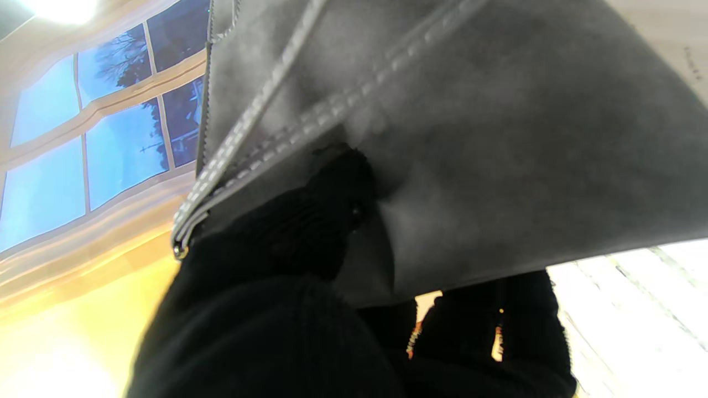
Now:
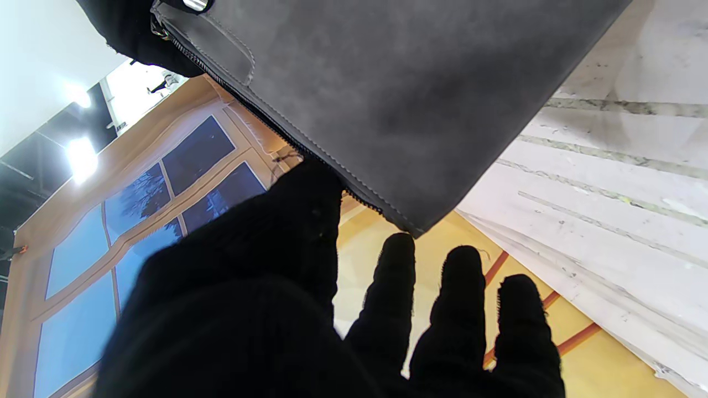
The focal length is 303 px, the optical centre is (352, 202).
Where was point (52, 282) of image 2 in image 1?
[17, 131]
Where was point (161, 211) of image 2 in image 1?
[140, 86]
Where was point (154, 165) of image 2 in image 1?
[137, 25]
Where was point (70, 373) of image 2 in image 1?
[35, 231]
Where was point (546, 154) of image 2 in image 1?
hidden
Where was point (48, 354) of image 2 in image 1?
[14, 206]
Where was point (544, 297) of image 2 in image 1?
hidden
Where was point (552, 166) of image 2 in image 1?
hidden
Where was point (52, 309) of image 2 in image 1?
[18, 161]
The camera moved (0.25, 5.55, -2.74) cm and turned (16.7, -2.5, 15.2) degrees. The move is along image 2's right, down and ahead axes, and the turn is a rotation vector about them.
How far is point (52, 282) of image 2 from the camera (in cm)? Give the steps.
Match in image 1: (17, 131)
Lens distortion: too large to triangulate
Depth ≈ 86.5 cm
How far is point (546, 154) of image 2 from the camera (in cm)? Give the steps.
Match in image 1: hidden, so can't triangulate
Depth ≈ 27.4 cm
